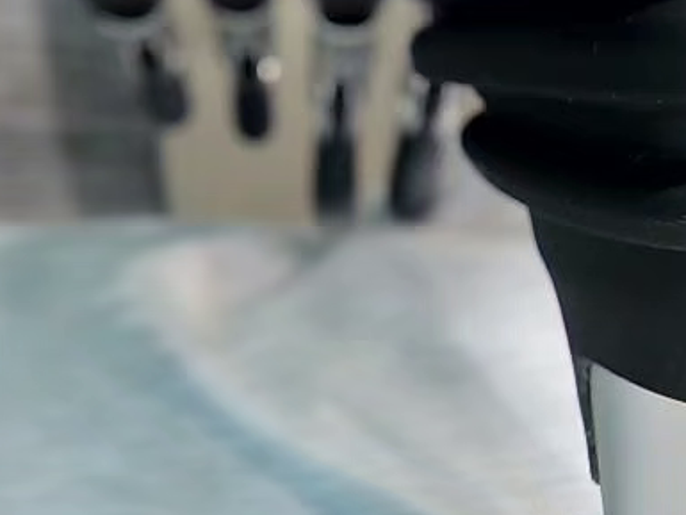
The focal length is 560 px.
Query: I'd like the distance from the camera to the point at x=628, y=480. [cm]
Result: 10.7 centimetres
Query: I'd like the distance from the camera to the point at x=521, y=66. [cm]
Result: 6.8 centimetres
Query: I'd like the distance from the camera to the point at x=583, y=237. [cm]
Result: 8.6 centimetres
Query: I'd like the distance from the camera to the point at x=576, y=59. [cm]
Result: 6.4 centimetres
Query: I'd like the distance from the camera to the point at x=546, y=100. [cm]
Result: 7.7 centimetres
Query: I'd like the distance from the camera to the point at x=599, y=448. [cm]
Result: 11.0 centimetres
